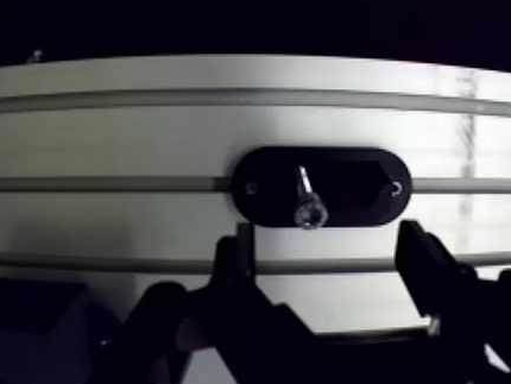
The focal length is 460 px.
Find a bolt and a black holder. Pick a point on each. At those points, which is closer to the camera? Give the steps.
Bolt: at (308, 200), depth ≈ 21.0 cm
Black holder: at (371, 187), depth ≈ 25.0 cm
Comparison: 21.0 < 25.0
Closer to the camera: bolt
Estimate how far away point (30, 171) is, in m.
0.26
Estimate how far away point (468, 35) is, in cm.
24.9
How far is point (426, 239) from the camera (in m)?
0.15
